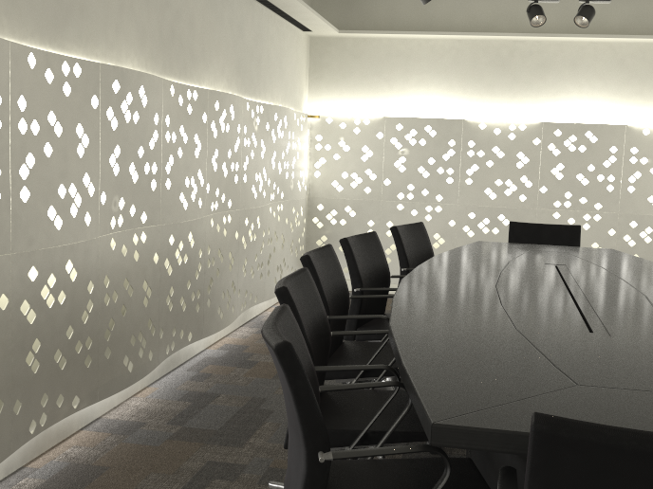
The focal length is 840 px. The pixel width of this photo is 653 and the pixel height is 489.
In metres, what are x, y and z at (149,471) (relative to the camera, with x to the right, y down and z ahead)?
(-0.61, 0.78, 2.89)

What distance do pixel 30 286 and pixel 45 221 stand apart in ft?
0.73

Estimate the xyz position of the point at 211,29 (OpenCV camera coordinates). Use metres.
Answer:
(-0.61, -1.14, 4.48)

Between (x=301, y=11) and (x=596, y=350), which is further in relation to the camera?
(x=301, y=11)

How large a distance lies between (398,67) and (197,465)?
172 inches

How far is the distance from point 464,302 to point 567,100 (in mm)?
4155

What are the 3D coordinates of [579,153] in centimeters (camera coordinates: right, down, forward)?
(189, -68, 626)

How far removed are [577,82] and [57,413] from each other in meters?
4.75

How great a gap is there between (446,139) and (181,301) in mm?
2923

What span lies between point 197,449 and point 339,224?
12.2 ft

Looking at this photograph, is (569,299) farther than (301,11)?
No

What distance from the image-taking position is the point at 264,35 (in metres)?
5.47

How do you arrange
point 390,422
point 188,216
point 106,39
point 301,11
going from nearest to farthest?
point 390,422 → point 106,39 → point 188,216 → point 301,11

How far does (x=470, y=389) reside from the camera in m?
1.67

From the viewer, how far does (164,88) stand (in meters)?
3.77

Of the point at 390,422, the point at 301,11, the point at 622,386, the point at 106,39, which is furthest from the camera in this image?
the point at 301,11

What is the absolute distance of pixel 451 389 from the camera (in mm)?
1663

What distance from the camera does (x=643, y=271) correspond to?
366cm

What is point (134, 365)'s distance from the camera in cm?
357

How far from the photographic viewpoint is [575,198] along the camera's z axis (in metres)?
6.32

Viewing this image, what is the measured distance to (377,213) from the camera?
661cm

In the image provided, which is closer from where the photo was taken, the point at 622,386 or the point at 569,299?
the point at 622,386

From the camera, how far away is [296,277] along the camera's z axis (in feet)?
8.22
